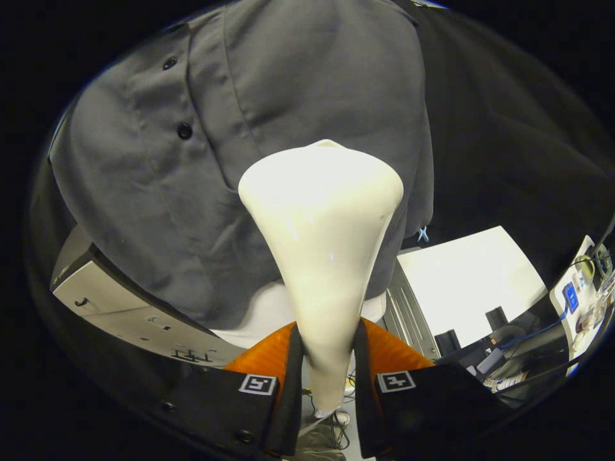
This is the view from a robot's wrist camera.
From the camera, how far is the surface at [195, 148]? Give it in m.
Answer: 0.150 m.
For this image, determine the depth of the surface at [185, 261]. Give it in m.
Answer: 0.229 m.
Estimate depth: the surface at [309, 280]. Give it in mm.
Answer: 115 mm.
